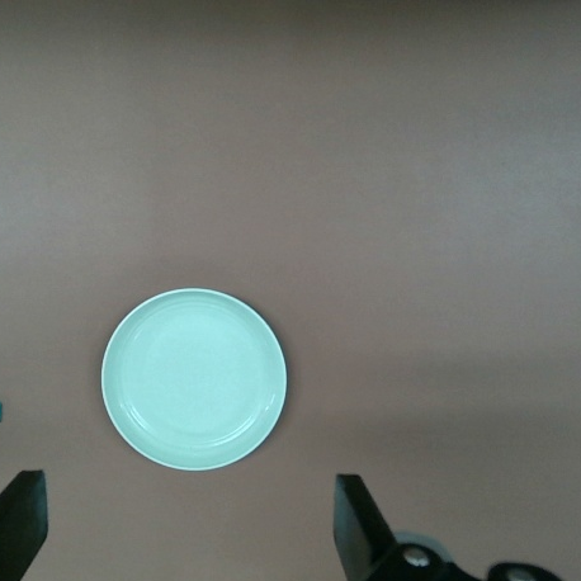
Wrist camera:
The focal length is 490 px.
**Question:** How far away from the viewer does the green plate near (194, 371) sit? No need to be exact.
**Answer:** 55cm

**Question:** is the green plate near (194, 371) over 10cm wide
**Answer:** yes

